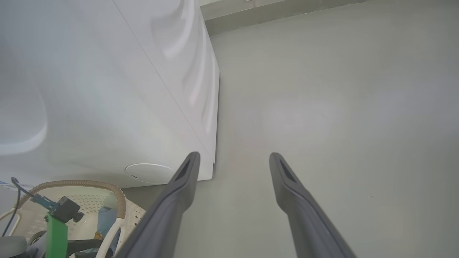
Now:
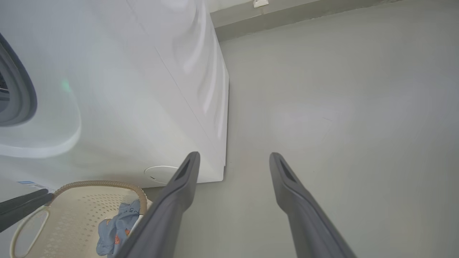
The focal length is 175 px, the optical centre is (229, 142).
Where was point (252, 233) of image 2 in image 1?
[243, 235]
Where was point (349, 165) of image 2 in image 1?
[343, 163]
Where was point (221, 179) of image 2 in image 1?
[210, 177]
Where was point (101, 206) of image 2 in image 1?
[79, 208]
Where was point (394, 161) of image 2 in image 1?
[389, 158]
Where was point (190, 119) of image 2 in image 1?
[173, 112]
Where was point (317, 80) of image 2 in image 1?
[310, 75]
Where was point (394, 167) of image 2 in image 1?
[388, 165]
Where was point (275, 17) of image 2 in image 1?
[268, 11]
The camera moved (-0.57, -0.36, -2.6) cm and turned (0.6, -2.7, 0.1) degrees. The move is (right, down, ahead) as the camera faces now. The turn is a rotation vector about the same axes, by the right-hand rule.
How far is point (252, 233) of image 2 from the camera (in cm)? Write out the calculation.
In image 1: (243, 235)
Lens distortion: small
Corrected for the turn = (243, 235) rotated by (-0.6, 2.7, -0.1) degrees = (252, 238)
Shift in y = 238 - 233 = 5 px, too small to triangulate
Depth ≈ 36.1 cm
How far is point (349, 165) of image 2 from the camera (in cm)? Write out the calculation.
In image 1: (343, 163)
Lens distortion: small
Corrected for the turn = (343, 163) rotated by (-0.6, 2.7, -0.1) degrees = (355, 165)
Shift in x = 355 - 349 = 6 px, too small to triangulate
Depth ≈ 38.4 cm
